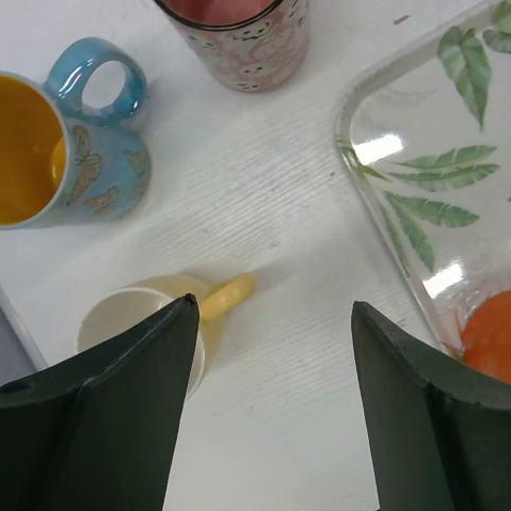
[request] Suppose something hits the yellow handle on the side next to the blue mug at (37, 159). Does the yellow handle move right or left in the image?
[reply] right
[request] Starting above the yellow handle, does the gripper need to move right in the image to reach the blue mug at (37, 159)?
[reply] no
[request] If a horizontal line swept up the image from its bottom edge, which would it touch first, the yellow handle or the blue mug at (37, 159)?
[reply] the yellow handle
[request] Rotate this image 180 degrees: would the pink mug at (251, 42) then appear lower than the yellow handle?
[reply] yes
